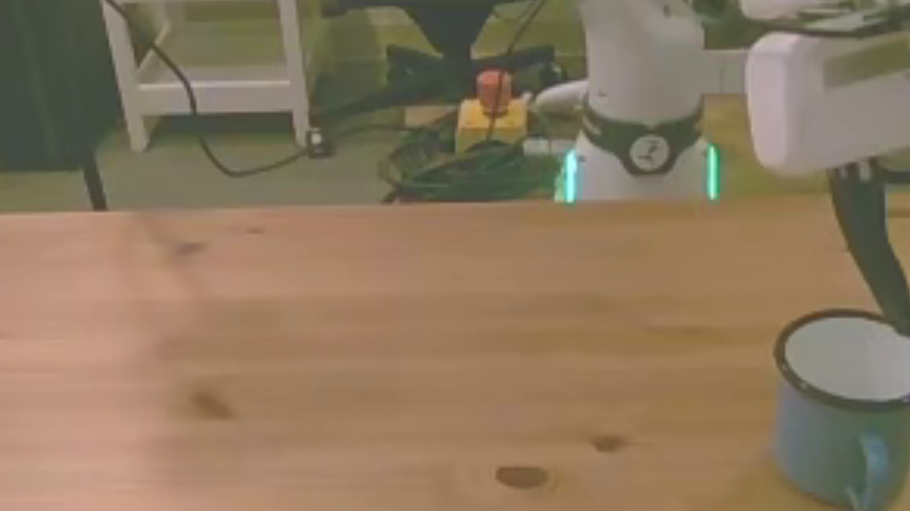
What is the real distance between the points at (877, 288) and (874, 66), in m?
0.118
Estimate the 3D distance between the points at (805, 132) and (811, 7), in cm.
6.1
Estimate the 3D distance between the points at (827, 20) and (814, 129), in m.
0.054
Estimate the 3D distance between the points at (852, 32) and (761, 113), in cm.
5.9
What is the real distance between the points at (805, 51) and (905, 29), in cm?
5.9
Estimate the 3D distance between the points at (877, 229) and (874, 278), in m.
0.032
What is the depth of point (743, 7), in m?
0.647
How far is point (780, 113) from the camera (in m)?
0.614
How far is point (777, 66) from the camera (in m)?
0.609
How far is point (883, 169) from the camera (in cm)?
63.7
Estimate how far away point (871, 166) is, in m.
0.635
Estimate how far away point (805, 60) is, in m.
0.614
